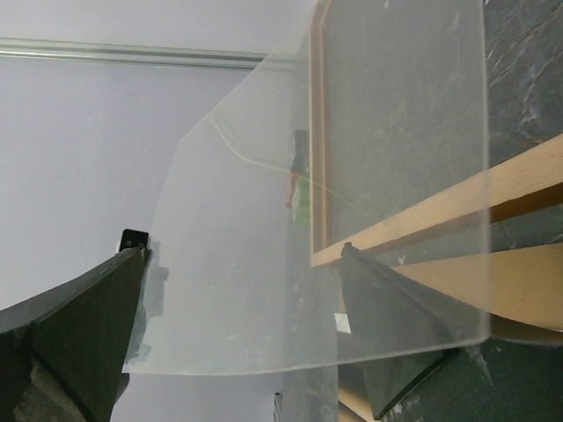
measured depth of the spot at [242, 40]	75.8 centimeters.
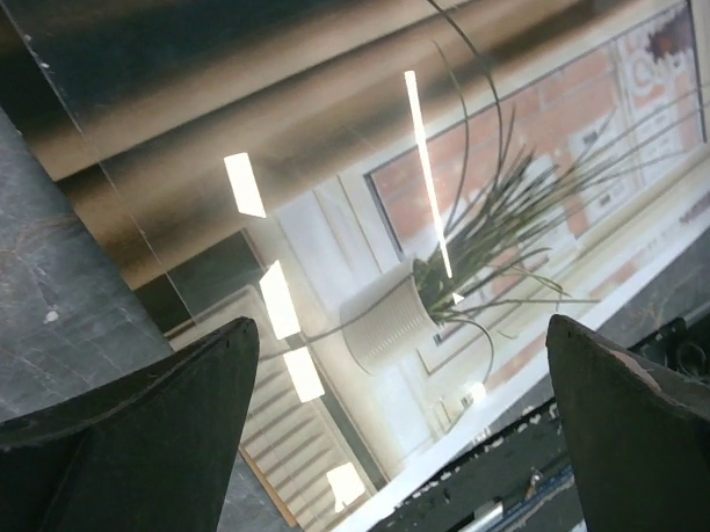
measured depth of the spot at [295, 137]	21.0 centimeters.
